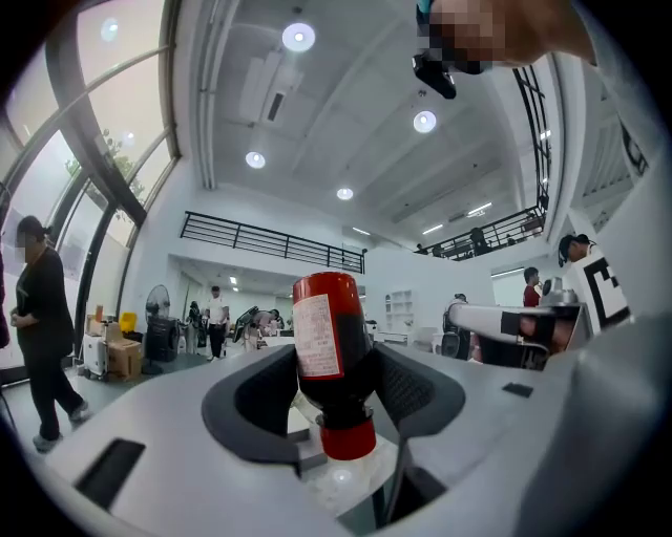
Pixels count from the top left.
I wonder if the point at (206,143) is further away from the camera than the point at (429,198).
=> no
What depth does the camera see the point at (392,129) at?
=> The point at (392,129) sits about 3.69 m away.
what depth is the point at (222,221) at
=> 3.94 m or so.
